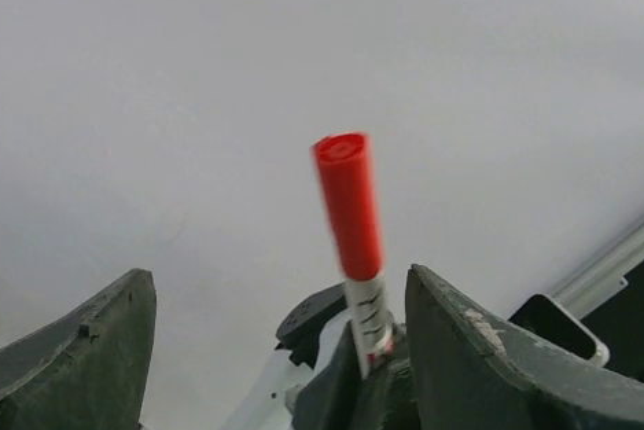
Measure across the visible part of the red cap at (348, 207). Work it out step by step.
True span ≈ 1.1 cm
Endpoints: (327, 211), (375, 203)
Span in pixels = √((375 − 327)² + (211 − 203)²) = 49 px
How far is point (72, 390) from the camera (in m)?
0.089
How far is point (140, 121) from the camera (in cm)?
71.8
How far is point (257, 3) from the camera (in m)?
0.683
